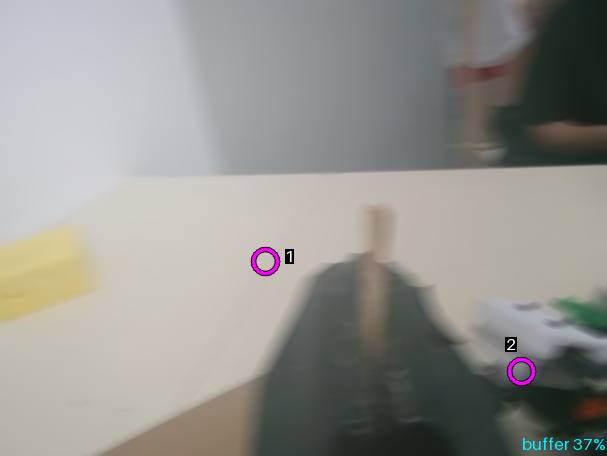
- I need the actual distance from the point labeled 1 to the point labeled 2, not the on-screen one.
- 14.3 inches
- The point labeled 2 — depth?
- 7.8 inches
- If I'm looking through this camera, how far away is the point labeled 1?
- 21.1 inches
